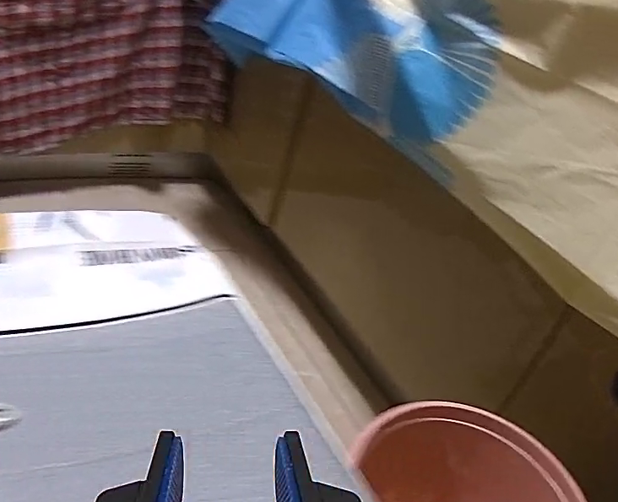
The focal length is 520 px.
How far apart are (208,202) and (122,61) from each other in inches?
16.25

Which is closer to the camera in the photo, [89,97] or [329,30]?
[329,30]

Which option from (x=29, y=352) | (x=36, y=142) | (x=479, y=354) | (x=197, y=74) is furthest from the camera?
(x=197, y=74)

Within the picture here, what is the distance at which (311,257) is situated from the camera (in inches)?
36.69

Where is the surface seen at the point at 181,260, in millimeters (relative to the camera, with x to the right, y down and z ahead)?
(-112, 7, 448)

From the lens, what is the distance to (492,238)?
0.596m

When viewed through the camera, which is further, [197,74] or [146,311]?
[197,74]

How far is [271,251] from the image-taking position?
1150 millimetres

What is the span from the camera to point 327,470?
299 millimetres

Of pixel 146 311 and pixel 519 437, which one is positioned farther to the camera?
pixel 519 437

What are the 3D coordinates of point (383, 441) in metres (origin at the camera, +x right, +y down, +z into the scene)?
(0.068, 0.163, 0.427)

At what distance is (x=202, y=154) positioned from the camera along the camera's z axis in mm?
1321

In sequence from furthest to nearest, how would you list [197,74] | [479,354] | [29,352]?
1. [197,74]
2. [479,354]
3. [29,352]

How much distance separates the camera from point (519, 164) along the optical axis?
48.9 cm

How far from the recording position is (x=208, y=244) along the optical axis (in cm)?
112.3

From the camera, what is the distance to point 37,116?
992 mm

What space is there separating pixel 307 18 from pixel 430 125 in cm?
34.0

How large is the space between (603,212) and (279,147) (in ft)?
2.253

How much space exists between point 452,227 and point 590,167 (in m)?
0.239

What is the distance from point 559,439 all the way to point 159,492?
547 millimetres

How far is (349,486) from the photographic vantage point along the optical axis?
0.293 m

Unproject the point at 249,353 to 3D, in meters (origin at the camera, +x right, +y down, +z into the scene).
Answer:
(-0.043, 0.074, 0.371)

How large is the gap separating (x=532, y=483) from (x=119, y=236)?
1.494ft
